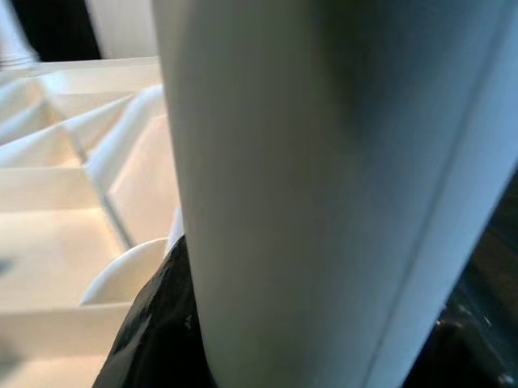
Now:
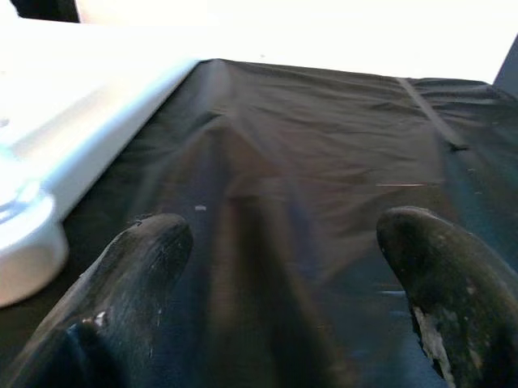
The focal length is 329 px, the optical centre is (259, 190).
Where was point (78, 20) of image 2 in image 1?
[103, 56]
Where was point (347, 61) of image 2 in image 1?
hidden
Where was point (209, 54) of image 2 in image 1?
hidden
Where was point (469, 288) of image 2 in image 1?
on the gripper
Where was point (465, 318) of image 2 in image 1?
on the gripper
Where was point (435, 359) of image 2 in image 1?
on the gripper
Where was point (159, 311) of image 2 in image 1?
on the gripper
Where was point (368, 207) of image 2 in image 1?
out of view
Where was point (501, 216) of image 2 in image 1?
out of view
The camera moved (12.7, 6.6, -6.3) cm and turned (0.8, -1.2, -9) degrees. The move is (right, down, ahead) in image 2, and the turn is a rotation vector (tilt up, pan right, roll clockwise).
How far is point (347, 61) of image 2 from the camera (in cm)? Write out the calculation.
Same point in image 1: hidden, so can't triangulate
Estimated depth ≈ 59.6 cm
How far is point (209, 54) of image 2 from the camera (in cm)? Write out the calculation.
Same point in image 1: hidden, so can't triangulate
Estimated depth ≈ 53.0 cm
